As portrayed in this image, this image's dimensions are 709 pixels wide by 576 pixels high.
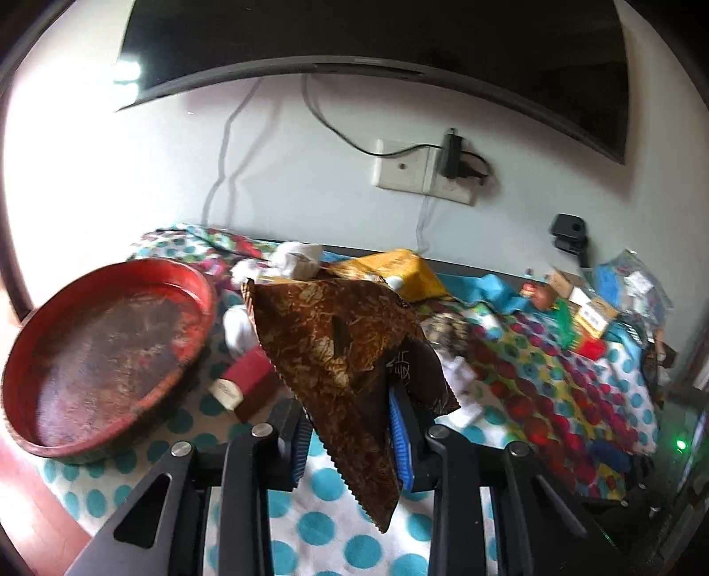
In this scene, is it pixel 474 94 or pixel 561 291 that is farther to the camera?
pixel 561 291

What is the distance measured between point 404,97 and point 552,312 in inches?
17.44

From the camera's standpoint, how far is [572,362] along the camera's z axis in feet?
0.928

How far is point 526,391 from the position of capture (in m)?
0.242

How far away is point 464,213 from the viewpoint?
453 mm

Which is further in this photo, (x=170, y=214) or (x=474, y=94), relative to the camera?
(x=170, y=214)

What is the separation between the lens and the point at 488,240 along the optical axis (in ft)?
1.554

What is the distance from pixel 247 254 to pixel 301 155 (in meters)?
0.197

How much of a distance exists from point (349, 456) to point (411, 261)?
31.2 cm

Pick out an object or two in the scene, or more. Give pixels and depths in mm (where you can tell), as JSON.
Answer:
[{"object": "brown snack bag", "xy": [341, 350], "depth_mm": 89}, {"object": "red tray", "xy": [195, 328]}]

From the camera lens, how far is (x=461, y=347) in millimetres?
245

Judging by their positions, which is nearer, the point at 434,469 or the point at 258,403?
the point at 434,469

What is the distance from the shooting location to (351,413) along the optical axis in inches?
3.34

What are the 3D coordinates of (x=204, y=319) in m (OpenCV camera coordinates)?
(-0.139, 0.013, 0.234)

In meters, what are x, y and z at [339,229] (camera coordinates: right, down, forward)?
(-0.021, -0.141, 0.495)

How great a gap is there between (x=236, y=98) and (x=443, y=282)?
49.5cm

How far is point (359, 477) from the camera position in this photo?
0.269 feet

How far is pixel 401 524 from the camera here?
0.136 m
